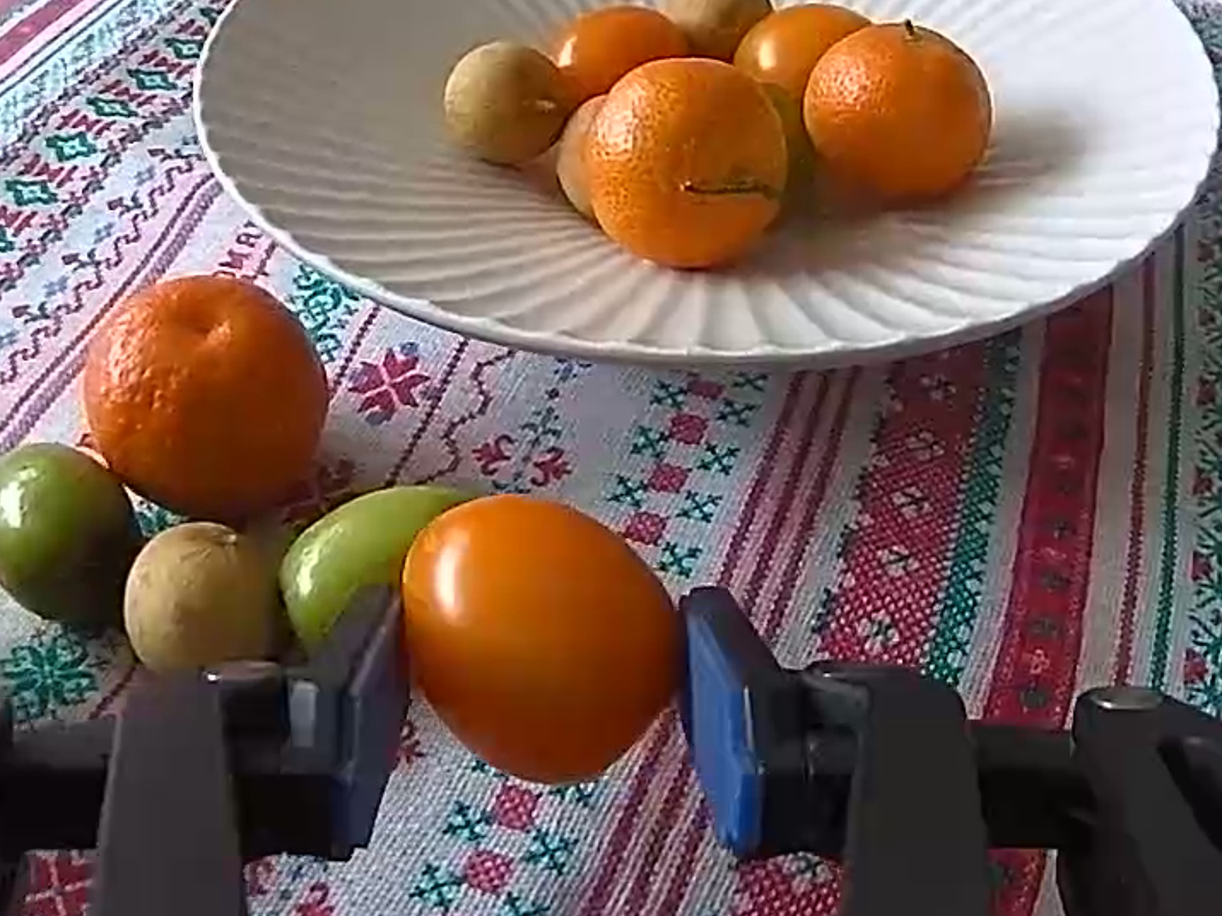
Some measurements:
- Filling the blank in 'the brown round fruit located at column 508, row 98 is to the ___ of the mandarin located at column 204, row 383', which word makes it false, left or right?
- left
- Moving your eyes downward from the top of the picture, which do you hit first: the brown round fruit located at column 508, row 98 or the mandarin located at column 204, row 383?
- the brown round fruit
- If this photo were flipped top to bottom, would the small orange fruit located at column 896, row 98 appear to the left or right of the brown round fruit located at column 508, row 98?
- right
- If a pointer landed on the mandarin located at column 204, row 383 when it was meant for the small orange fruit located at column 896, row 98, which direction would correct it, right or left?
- right
